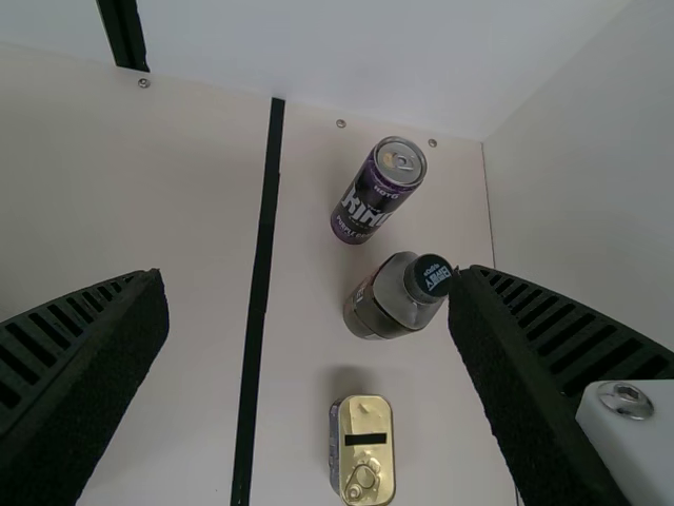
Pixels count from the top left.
[request] For a 200 mm opening, is the bottle narrow enough?
[reply] yes
